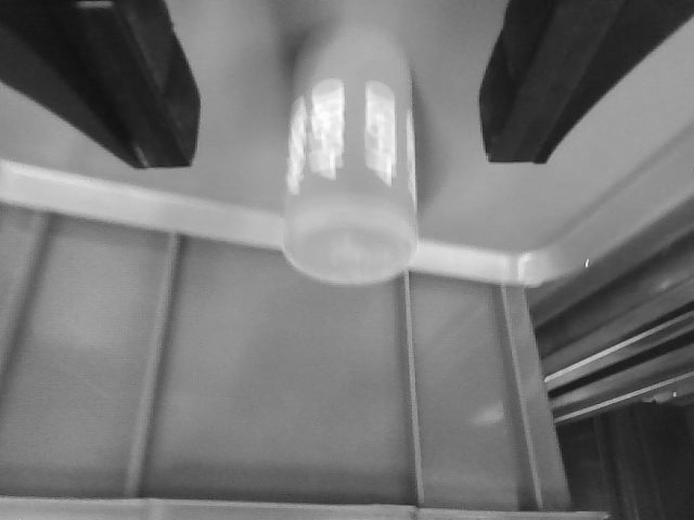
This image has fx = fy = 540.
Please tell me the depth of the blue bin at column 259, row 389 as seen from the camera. 28.2 cm
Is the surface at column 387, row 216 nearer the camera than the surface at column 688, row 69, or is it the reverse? The surface at column 387, row 216
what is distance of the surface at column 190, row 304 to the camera 29.2 cm
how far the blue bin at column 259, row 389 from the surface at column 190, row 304 6.0 cm
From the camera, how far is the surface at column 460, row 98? 23.3 cm
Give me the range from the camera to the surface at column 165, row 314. 28.4 cm
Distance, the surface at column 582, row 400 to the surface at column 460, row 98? 50.2 cm
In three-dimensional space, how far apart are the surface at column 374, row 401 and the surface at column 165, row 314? 12.2 cm
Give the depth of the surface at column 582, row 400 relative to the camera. 62.5 cm
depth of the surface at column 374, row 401 29.7 cm
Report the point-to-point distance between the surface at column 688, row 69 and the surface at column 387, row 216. 14.9 cm
